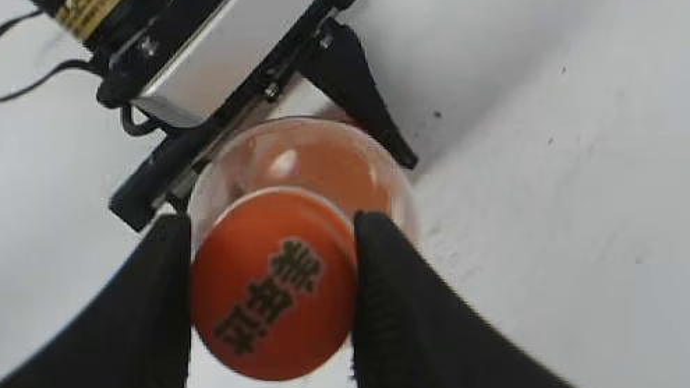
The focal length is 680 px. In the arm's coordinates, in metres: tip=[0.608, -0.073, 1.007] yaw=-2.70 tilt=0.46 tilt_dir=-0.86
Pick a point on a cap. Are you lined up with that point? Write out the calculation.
Cap: pixel (275, 285)
Going straight down, the gripper lands at: (275, 269)
Gap right in the picture ≈ 0.001 m
Gap up in the picture ≈ 0.000 m
Picture right, in the arm's axes = (cos(yaw), sin(yaw)) = (cos(-2.70), sin(-2.70)) = (-0.904, -0.427)
Picture up, in the arm's axes = (-sin(yaw), cos(yaw)) = (0.427, -0.904)
Move = gap right × picture right + gap up × picture up = 0.001 × (-0.904, -0.427) + 0.000 × (0.427, -0.904) = (-0.001, 0.000) m
Target = tip + move = (0.608, -0.073) + (-0.001, 0.000) = (0.607, -0.073) m
Length of the move = √((-0.001)² + 0.000²) = 0.001 m
Lined up (within 0.02 m)? 0.001 < 0.02, so yes
